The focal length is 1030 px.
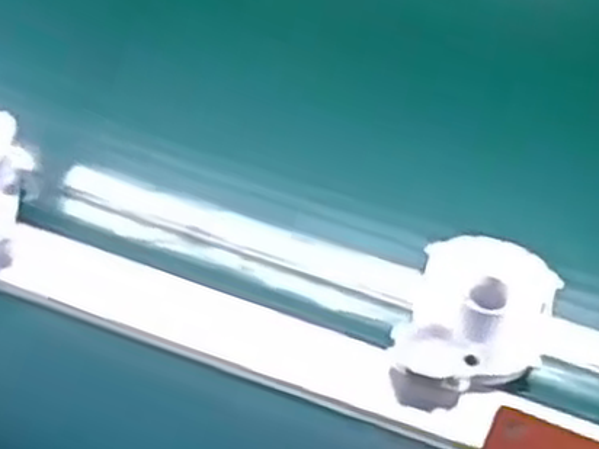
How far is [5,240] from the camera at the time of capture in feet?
1.781

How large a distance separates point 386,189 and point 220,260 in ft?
3.192

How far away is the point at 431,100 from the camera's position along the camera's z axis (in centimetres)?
143.9

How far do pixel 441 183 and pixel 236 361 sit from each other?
0.954m

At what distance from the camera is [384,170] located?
59.11 inches

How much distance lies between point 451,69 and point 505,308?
97.0cm

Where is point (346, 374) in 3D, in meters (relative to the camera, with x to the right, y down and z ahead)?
(0.024, 0.075, 0.515)

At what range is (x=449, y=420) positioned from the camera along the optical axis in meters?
0.505

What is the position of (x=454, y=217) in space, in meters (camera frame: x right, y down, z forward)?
(0.216, -0.010, 1.426)

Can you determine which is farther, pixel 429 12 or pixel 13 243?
pixel 429 12

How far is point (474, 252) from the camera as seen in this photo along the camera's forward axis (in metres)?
0.533

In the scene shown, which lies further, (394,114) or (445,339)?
(394,114)

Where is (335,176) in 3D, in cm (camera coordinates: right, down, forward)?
(5.3, -7.1, 152.4)

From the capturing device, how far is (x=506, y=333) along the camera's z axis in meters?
0.501

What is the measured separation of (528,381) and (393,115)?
98.7 centimetres

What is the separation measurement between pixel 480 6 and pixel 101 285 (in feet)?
3.240

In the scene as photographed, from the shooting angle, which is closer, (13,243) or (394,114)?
(13,243)

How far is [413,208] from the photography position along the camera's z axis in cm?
147.1

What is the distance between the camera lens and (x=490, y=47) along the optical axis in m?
1.389

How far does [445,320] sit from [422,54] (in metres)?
0.987

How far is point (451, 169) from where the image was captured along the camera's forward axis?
1436 mm
